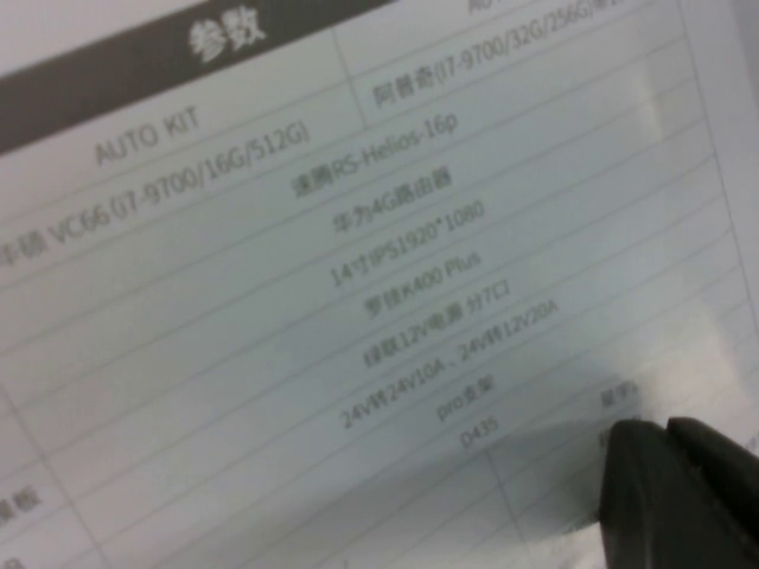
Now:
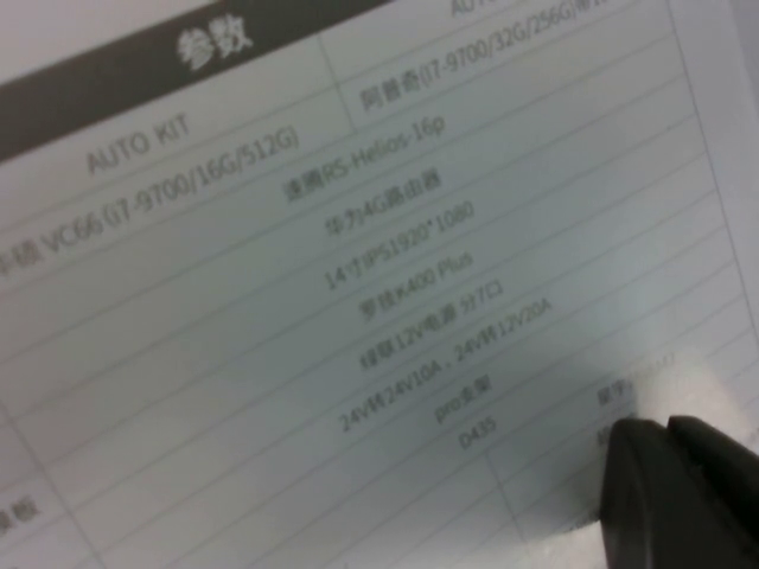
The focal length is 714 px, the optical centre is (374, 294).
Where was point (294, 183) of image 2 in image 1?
[303, 178]
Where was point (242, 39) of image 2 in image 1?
[255, 32]
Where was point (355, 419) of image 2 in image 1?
[356, 415]
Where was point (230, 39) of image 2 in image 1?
[243, 31]
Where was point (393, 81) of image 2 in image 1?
[406, 77]
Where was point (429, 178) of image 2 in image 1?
[440, 176]
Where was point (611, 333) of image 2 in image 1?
[618, 333]
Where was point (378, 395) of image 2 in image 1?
[381, 392]
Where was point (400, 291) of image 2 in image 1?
[406, 289]
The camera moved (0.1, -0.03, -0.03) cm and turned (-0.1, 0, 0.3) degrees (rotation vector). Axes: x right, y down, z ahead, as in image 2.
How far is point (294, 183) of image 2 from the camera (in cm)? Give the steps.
In image 1: (303, 178)
Lens distortion: small
Without the rotation = (303, 178) rotated by (0.1, 0, -0.3) degrees = (302, 177)
Shift in x = 302 − 294 = 8 px, too small to triangulate
Depth ≈ 9.3 cm
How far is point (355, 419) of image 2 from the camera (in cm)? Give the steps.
In image 1: (356, 415)
Lens distortion: small
Without the rotation = (356, 415) rotated by (0.1, 0, -0.3) degrees = (357, 414)
Shift in y = 414 − 419 = -5 px, too small to triangulate
Depth ≈ 9.9 cm
